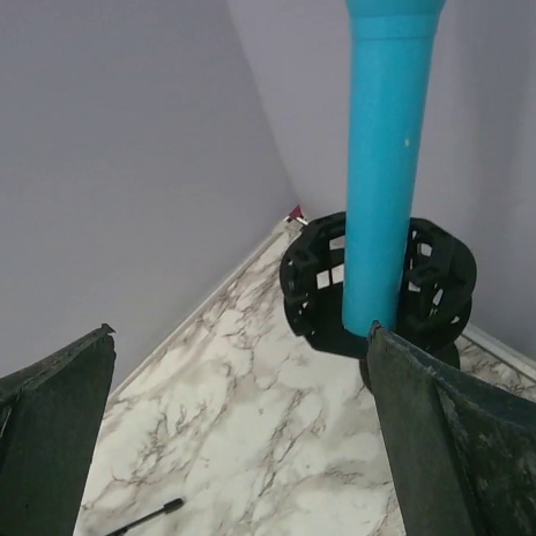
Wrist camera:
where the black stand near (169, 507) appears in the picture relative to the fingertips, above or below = below
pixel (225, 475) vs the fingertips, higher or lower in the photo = lower
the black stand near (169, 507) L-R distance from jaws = 3.7 in to the left
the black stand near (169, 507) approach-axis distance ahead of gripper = 2.0 in
